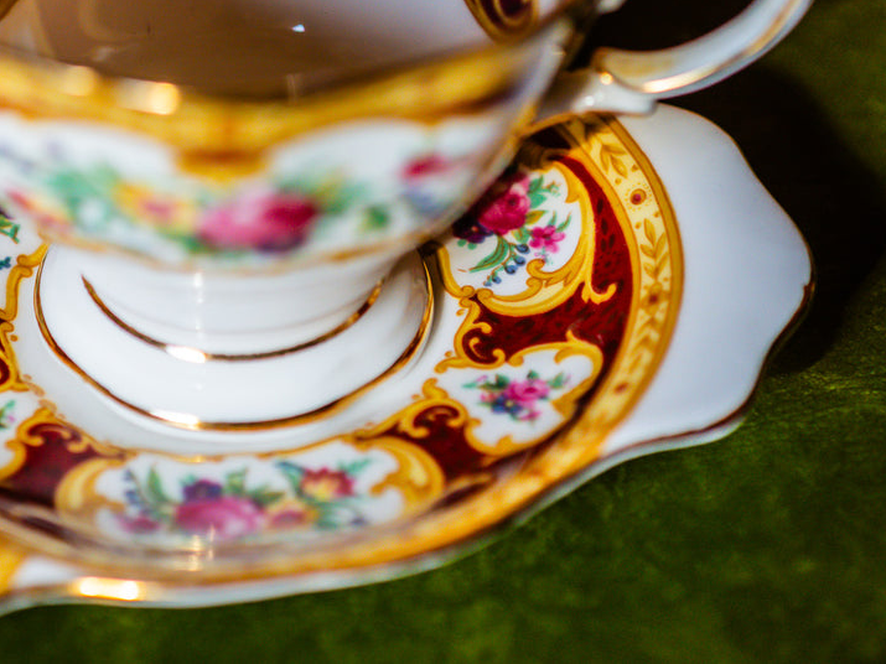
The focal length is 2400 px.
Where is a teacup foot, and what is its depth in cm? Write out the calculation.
Location: (227, 373)
Opposite edges: (45, 343), (414, 354)
Apparent size = sqrt((414 - 45)**2 + (354 - 343)**2) = 369 px
True size ~ 4.2 cm
Distance from the camera = focal length * true size / apparent size = 2400 * 4.2 / 369 = 27.3 cm
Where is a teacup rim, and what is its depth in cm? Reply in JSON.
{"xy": [238, 108], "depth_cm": 22.9}
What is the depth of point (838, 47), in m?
0.335
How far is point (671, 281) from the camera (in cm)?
27.3
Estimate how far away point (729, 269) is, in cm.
27.3
